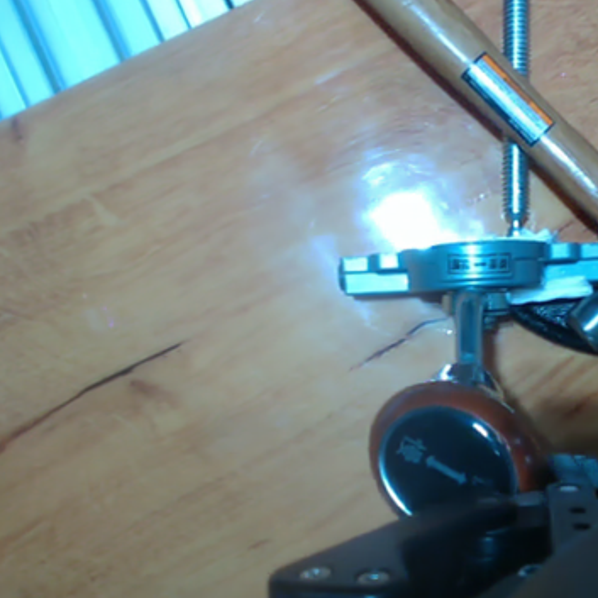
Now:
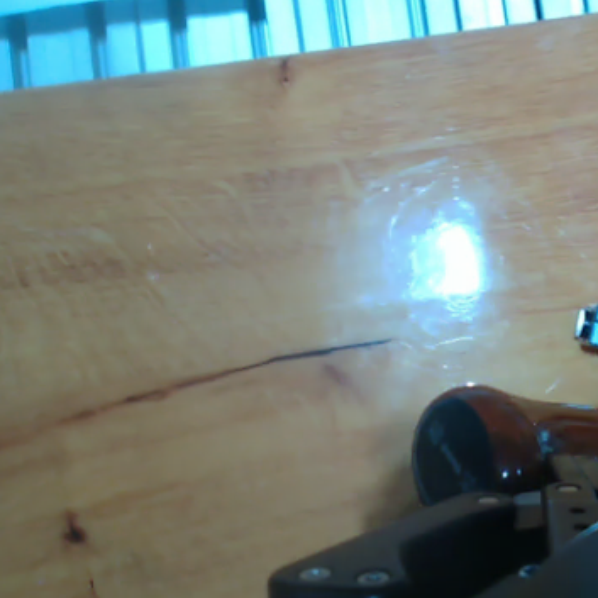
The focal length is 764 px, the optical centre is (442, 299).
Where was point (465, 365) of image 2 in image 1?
[257, 344]
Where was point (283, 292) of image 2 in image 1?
[76, 328]
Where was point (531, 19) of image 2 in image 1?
[223, 10]
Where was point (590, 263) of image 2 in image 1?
[340, 220]
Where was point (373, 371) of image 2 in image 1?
[176, 375]
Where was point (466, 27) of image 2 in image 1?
[167, 37]
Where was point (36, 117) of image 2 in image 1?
out of view
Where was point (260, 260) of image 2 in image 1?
[47, 305]
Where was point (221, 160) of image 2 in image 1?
out of view
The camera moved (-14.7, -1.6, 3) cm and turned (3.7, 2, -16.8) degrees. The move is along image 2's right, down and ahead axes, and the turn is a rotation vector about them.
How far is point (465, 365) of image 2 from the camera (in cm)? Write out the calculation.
In image 1: (257, 344)
Lens distortion: small
Without the rotation = (257, 344) rotated by (-3.7, -2, 16.8) degrees = (216, 334)
Disparity in x = 216 - 465 = -249 px
Pixels from centre = 216 - 442 = -226 px
Depth = (focal length × move right - pixels from centre × move ahead) / disparity = (764 × (-14.7) - (-226) × 3) / (-249) = (-11230.8 - (-678)) / (-249) = -10552.8 / (-249) = 42.4 cm
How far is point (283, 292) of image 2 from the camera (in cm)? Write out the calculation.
In image 1: (76, 328)
Lens distortion: small
Without the rotation = (76, 328) rotated by (-3.7, -2, 16.8) degrees = (43, 265)
Disparity in x = 43 - 283 = -240 px
Pixels from centre = 43 - 442 = -399 px
Depth = (focal length × move right - pixels from centre × move ahead) / disparity = (764 × (-14.7) - (-399) × 3) / (-240) = (-11230.8 - (-1197)) / (-240) = -10033.8 / (-240) = 41.8 cm
